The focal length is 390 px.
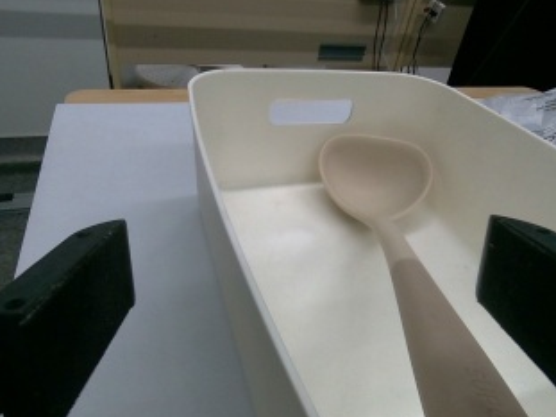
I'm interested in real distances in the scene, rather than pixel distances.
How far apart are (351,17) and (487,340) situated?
5.055ft

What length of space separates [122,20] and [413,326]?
4.748ft

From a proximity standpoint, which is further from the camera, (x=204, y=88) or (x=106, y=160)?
(x=106, y=160)

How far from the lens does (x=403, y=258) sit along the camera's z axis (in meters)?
0.173

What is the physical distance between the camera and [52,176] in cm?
29.9

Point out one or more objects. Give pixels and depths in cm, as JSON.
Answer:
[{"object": "ladle handle", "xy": [446, 346], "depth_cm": 9.9}]

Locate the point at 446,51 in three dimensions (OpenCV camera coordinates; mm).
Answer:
(740, -695, 1735)

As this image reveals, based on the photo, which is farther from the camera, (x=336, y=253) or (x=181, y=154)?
(x=181, y=154)

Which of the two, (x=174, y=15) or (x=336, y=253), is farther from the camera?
(x=174, y=15)

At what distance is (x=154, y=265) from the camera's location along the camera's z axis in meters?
0.242

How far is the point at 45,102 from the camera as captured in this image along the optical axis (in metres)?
1.306

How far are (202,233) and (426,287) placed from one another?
0.167 meters

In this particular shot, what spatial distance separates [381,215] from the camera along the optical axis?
0.278 m

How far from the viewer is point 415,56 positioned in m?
1.700

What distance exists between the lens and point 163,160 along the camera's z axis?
1.110 ft

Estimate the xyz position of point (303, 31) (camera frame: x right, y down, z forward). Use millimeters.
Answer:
(95, -680, 1497)

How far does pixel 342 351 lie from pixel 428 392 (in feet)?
0.402

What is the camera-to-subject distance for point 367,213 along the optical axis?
28.8cm
